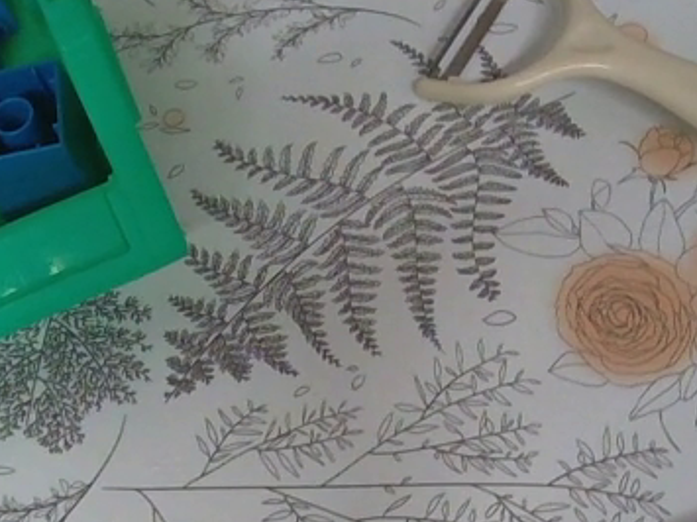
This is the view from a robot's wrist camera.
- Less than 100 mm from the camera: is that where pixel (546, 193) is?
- No
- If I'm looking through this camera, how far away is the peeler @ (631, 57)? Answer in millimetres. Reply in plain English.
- Roughly 248 mm.
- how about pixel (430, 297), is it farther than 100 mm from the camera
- Yes
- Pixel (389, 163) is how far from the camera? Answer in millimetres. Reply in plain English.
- Looks like 259 mm.
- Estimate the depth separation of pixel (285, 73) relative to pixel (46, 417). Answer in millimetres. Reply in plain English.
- Roughly 49 mm farther from the camera.
